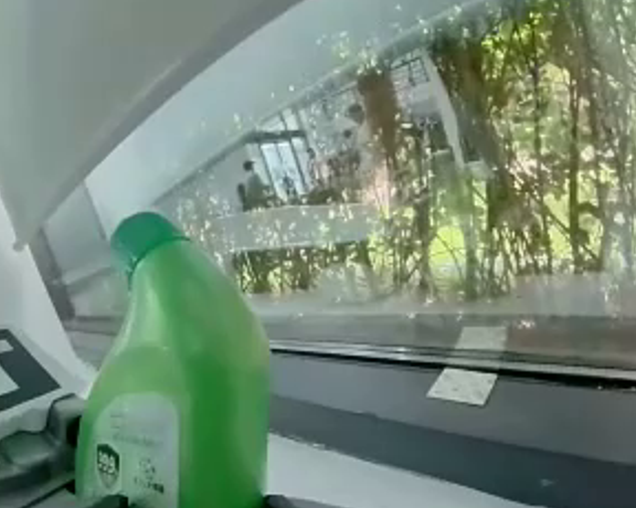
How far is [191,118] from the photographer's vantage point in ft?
1.46

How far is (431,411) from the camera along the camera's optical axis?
0.23 m

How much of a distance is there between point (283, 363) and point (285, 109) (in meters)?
0.28

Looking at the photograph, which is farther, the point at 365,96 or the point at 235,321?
the point at 365,96

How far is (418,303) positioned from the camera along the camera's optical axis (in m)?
0.38

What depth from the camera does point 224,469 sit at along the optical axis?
0.246ft

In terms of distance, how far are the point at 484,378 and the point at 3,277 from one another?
76.6 centimetres

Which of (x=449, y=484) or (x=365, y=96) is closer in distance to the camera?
(x=449, y=484)

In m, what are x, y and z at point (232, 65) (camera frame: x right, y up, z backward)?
(-0.087, 0.233, -0.389)

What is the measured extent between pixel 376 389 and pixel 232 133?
1.132 ft

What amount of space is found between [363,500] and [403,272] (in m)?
0.24

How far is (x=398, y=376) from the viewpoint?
0.916 ft

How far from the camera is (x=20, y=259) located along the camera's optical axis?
19.50 inches

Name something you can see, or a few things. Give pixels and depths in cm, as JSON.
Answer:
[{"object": "white label", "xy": [124, 467], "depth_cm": 7.3}]

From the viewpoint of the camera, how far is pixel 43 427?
10.2cm

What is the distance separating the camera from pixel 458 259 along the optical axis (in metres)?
0.35

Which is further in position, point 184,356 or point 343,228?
point 343,228

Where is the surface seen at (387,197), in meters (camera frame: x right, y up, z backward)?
(0.073, 0.059, -0.374)
